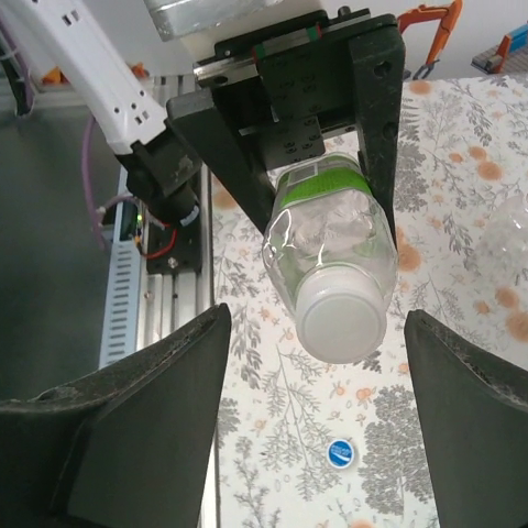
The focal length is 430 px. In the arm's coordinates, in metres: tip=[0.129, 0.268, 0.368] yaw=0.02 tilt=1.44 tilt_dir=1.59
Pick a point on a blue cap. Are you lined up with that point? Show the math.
Blue cap: at (340, 448)
Where the gripper would land if it went straight down: (317, 317)
Error right in the image ≈ 0.034 m
Error up in the image ≈ 0.015 m, ignoring height (the point only appears below the landing spot because of the viewpoint)
Image right, in the arm's axes = (cos(yaw), sin(yaw)) = (cos(0.02), sin(0.02)) = (1.000, 0.020)
Image up, in the arm's axes = (-sin(yaw), cos(yaw)) = (-0.020, 1.000)
Move = error right · image right + error up · image up = 0.034 · (1.000, 0.020) + 0.015 · (-0.020, 1.000) = (0.034, 0.016) m
New position = tip + move = (0.129, 0.268) + (0.034, 0.016) = (0.163, 0.284) m
Length of the move = √(0.034² + 0.016²) = 0.038 m
Lined up (within 0.02 m)? 0.038 ≥ 0.02, so no
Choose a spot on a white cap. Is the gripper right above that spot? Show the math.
White cap: at (342, 322)
Where the gripper would land if it went straight down: (317, 317)
Error right in the image ≈ 0.009 m
Error up in the image ≈ -0.002 m
Image right, in the arm's axes = (cos(yaw), sin(yaw)) = (cos(0.02), sin(0.02)) = (1.000, 0.020)
Image up, in the arm's axes = (-sin(yaw), cos(yaw)) = (-0.020, 1.000)
Move = error right · image right + error up · image up = 0.009 · (1.000, 0.020) + (-0.002) · (-0.020, 1.000) = (0.009, -0.002) m
New position = tip + move = (0.129, 0.268) + (0.009, -0.002) = (0.138, 0.266) m
Length of the move = √(0.009² + (-0.002)²) = 0.009 m
Lined up (within 0.02 m)? 0.009 < 0.02, so yes
